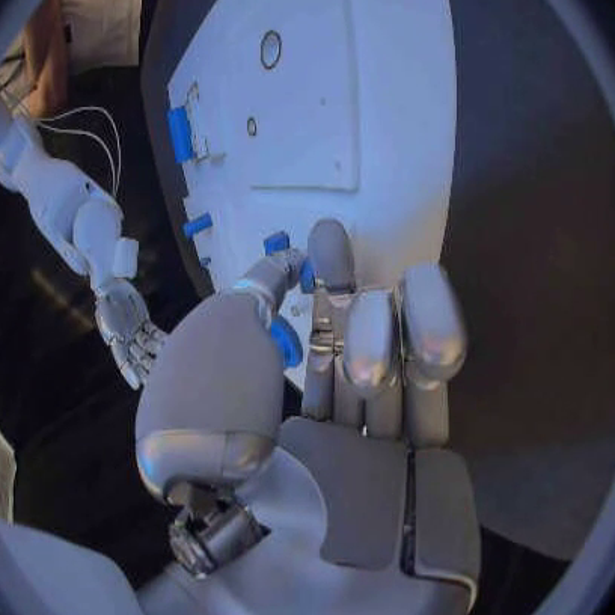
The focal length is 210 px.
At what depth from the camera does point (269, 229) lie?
0.584ft

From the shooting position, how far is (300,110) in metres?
0.102

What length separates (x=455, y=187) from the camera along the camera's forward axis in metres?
0.080

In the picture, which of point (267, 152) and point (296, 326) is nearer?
point (267, 152)

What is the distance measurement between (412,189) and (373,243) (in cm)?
3.7

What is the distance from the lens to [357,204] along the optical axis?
0.381ft

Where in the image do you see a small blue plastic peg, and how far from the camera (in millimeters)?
[285,341], 227 millimeters

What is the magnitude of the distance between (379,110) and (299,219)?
84 mm

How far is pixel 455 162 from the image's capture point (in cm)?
7.4

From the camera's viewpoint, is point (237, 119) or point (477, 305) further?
point (237, 119)

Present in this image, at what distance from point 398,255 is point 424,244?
0.017 m

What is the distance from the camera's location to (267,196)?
0.162 metres

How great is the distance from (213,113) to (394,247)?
0.192m

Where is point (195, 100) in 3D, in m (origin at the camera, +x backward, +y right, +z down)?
(-0.144, -0.112, -0.169)

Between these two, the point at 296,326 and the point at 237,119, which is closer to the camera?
the point at 237,119

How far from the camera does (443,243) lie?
95 millimetres

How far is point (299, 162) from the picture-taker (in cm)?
12.1

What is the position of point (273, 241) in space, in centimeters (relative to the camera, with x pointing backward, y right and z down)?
(-15.3, -2.6, -4.1)
